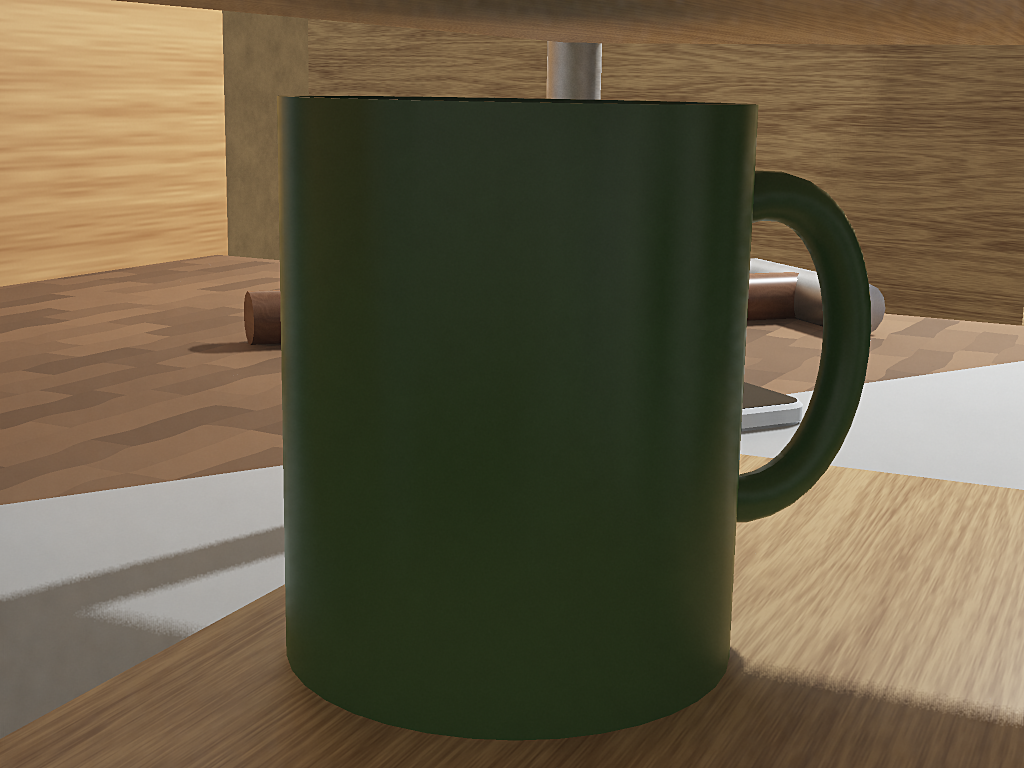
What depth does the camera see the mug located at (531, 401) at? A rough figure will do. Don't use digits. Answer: Twenty-two centimetres
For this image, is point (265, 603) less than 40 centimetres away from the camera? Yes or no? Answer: Yes
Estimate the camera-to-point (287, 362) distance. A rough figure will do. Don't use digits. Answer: Twenty-five centimetres
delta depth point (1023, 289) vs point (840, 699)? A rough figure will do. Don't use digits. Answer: Three hundred forty-nine centimetres
